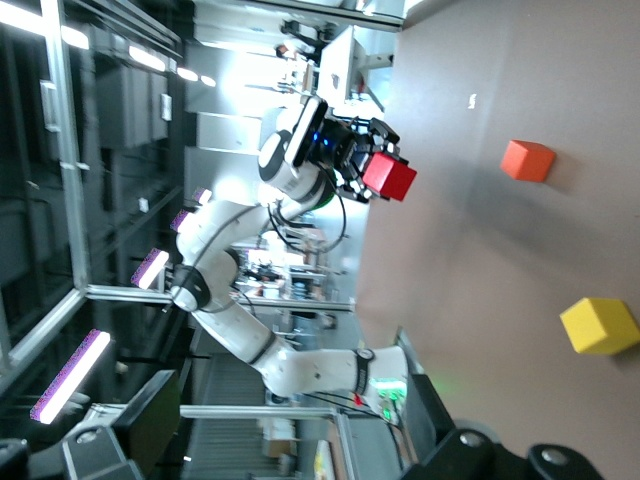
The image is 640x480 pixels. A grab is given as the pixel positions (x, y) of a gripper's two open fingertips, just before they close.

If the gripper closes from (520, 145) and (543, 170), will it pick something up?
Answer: Yes

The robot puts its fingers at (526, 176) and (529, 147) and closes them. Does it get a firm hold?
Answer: No

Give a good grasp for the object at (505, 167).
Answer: [[516, 183], [544, 134]]

